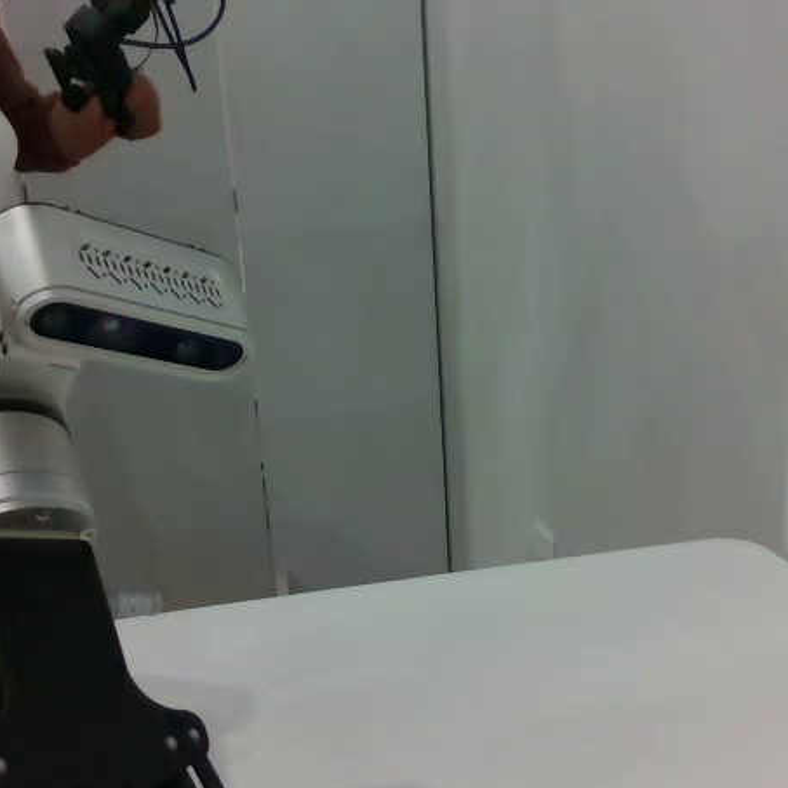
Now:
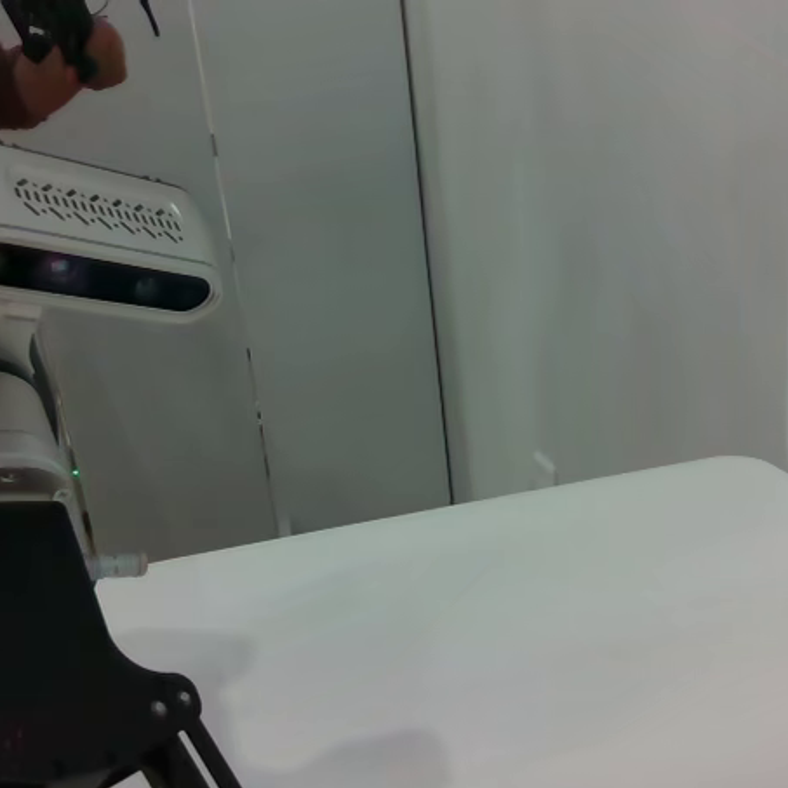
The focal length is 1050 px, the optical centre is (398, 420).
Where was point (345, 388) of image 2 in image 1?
[349, 446]
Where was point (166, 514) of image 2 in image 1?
[164, 560]
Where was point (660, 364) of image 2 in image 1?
[661, 442]
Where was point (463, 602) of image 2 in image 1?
[460, 667]
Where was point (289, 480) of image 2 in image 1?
[288, 534]
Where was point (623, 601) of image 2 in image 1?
[616, 675]
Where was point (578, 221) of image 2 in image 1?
[588, 298]
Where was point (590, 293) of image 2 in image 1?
[596, 368]
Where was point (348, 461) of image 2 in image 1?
[348, 518]
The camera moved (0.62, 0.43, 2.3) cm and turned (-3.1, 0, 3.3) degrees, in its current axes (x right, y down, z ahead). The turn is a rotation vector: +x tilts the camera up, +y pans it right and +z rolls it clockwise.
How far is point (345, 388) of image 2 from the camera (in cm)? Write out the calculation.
Same point in image 1: (349, 446)
Lens distortion: small
Without the rotation = (349, 446) rotated by (3.1, 0, -3.3) degrees = (349, 392)
Shift in x = 349 - 345 = 4 px, too small to triangulate
Estimated depth ~ 197.3 cm
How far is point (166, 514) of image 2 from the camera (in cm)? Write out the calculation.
Same point in image 1: (164, 560)
Lens distortion: small
Without the rotation = (164, 560) rotated by (3.1, 0, -3.3) degrees = (172, 516)
Shift in x = 172 - 166 = 6 px, too small to triangulate
Estimated depth ~ 199.0 cm
